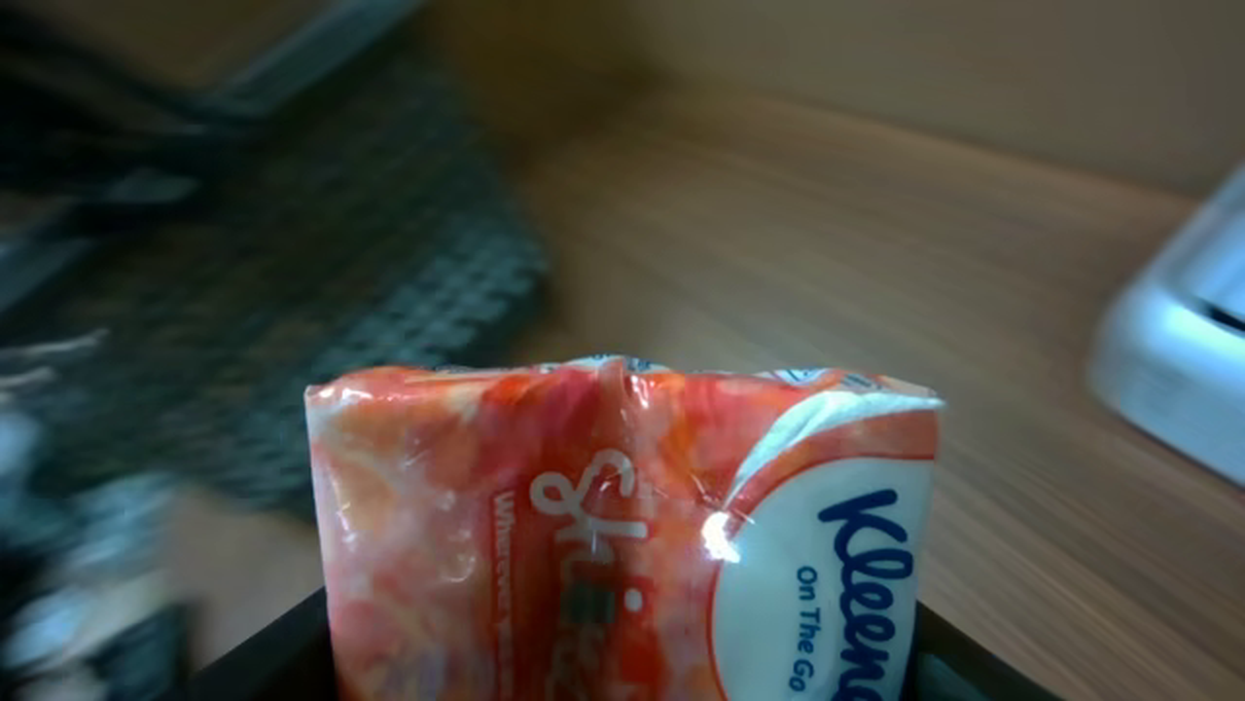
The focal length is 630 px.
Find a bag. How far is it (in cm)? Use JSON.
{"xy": [619, 528], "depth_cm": 6.9}
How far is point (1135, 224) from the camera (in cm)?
38.5
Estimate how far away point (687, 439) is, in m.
0.067
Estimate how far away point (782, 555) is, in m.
0.064
